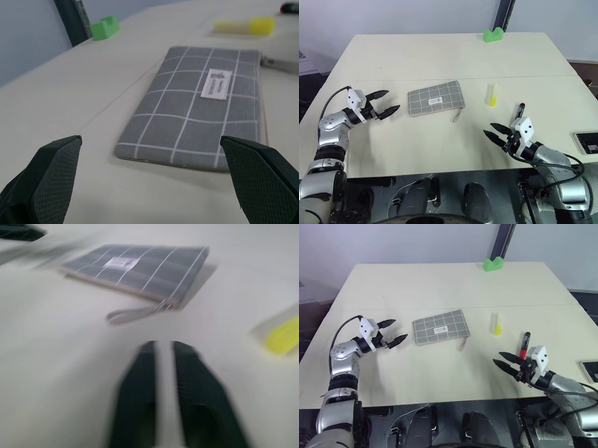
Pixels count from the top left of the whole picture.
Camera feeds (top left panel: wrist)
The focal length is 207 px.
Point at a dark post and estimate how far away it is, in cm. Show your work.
Position in the image: (72, 21)
Edges: (63, 23), (86, 14)
Size in the image = sqrt((86 - 63)^2 + (23 - 14)^2) = 25 px
Real size ≈ 10.9 cm
Depth = focal length * real size / size in the image = 207 * 10.9 / 25 = 90.3 cm
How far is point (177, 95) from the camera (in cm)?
22.1
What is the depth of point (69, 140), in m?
0.088
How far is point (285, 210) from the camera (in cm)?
6.0
